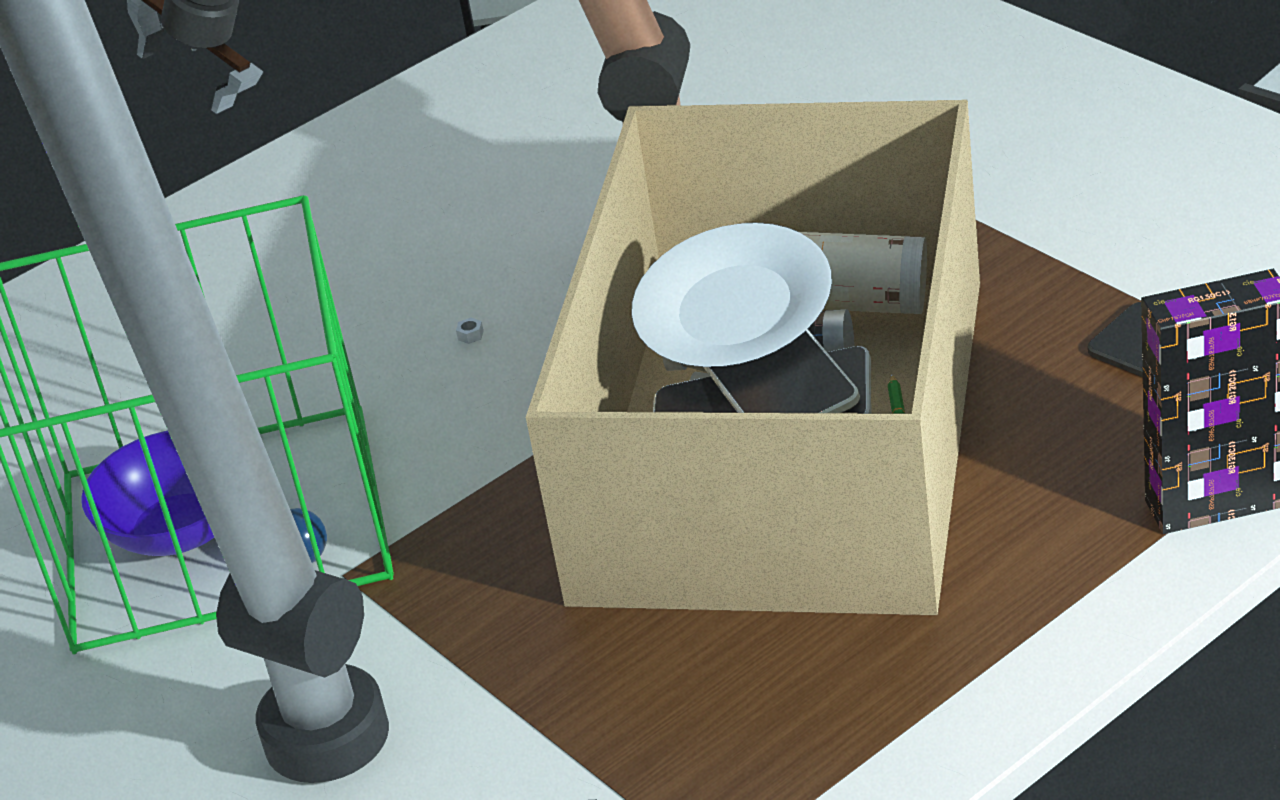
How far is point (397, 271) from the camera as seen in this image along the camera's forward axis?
2160 millimetres

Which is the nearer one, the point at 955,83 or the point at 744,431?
the point at 744,431

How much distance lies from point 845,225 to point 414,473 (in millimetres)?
388

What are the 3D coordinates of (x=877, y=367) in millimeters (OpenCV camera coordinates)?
(181, -25, 1963)

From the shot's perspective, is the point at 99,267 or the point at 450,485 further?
the point at 450,485

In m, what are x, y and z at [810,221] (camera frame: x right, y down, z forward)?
(0.133, -0.140, 2.019)

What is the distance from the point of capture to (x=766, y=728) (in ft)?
5.523

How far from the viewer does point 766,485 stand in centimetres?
169.9

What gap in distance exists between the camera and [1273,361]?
170.2 cm

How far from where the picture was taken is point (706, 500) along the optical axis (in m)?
1.717

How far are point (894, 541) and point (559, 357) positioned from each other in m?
0.260

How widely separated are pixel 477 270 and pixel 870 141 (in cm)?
37.1

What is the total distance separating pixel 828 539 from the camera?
1.720 m

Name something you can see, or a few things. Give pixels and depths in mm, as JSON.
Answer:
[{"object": "nut", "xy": [469, 330], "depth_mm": 2062}]

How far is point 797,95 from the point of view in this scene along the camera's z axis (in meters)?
2.293

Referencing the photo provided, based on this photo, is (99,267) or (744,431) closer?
(99,267)

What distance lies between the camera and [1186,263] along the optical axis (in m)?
2.020

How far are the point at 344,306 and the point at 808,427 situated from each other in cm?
59.4
